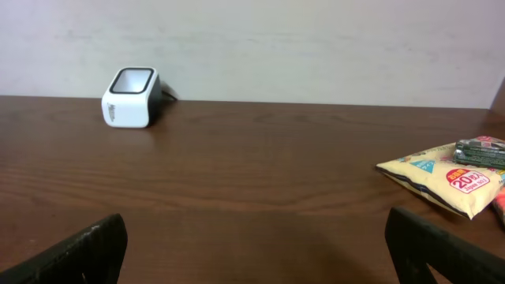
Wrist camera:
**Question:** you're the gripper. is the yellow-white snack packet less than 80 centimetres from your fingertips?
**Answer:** Yep

